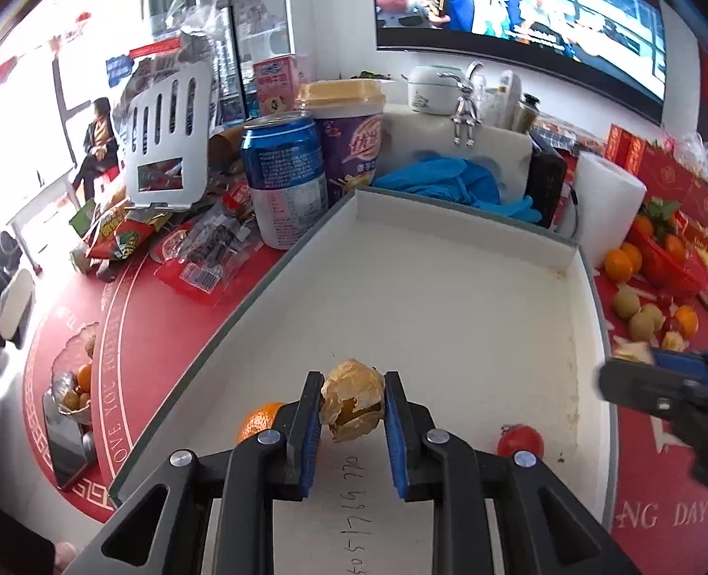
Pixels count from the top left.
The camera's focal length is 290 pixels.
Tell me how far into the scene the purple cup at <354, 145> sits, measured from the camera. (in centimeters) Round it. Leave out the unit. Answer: 22
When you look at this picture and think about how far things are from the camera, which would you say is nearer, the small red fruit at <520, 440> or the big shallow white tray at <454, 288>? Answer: small red fruit
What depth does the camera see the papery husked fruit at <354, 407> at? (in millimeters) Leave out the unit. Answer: 95
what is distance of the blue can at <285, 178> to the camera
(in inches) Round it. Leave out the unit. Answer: 8
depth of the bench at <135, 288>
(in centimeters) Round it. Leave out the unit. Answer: 23
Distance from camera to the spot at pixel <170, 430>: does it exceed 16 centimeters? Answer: No
